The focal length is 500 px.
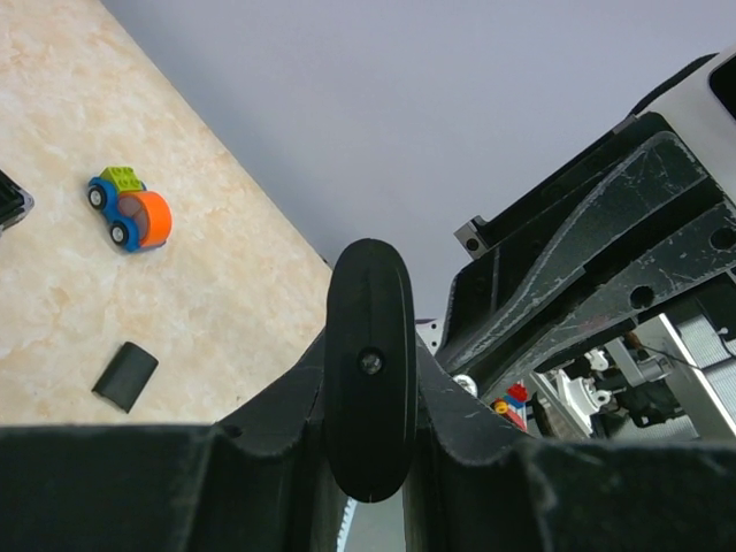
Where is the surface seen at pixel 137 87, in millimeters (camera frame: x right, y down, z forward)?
(-339, -276, 726)

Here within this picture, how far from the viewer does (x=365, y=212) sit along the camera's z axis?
0.909m

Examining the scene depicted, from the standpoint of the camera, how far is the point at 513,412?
1.132 meters

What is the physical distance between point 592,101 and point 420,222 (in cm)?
33.4

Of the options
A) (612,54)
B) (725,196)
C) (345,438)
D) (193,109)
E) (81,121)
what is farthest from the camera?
(193,109)

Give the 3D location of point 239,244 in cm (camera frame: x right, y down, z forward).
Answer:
(-18.8, -4.6, 72.9)

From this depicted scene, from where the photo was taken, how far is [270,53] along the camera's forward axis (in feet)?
2.668

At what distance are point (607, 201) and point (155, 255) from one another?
537mm

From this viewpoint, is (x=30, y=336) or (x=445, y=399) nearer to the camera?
(x=445, y=399)

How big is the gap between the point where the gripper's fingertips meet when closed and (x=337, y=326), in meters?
0.071

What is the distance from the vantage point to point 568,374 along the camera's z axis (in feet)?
5.017

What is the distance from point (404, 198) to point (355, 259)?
32.11 inches

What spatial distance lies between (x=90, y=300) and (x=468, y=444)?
51.3 cm

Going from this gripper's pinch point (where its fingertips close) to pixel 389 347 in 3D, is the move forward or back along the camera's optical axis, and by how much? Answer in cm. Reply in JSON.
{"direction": "back", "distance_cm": 7.1}

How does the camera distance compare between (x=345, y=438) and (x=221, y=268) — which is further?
(x=221, y=268)

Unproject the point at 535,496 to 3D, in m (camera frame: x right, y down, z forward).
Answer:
(0.015, 0.020, 0.045)

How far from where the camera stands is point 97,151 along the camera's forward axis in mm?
603

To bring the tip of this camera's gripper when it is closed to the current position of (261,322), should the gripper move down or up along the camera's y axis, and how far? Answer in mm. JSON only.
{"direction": "down", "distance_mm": 44}

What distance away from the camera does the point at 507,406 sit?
43.50 inches

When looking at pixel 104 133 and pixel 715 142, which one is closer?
pixel 715 142

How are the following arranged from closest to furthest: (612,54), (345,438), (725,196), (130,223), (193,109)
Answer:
(345,438) → (725,196) → (130,223) → (612,54) → (193,109)

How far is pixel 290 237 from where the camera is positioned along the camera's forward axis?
0.846 metres

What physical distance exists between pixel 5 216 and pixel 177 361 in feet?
0.697

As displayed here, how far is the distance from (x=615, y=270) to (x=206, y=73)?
33.02 inches

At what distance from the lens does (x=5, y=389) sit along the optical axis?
39.7cm

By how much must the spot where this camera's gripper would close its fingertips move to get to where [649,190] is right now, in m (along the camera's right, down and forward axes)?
(0.098, -0.049, 0.024)

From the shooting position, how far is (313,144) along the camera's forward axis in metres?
0.870
